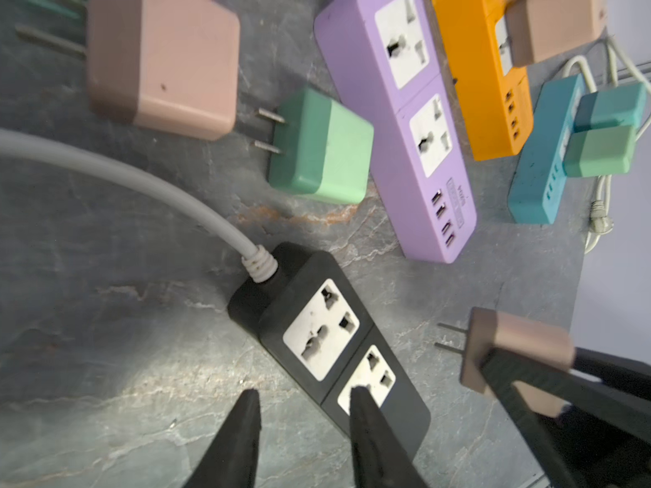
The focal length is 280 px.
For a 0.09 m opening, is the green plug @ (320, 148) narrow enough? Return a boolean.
True
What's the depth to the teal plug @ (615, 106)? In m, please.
Roughly 0.286 m.
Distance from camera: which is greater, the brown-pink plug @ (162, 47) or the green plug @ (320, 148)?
The green plug.
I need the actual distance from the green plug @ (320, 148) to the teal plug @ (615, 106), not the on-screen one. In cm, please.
Roughly 36.5 cm.
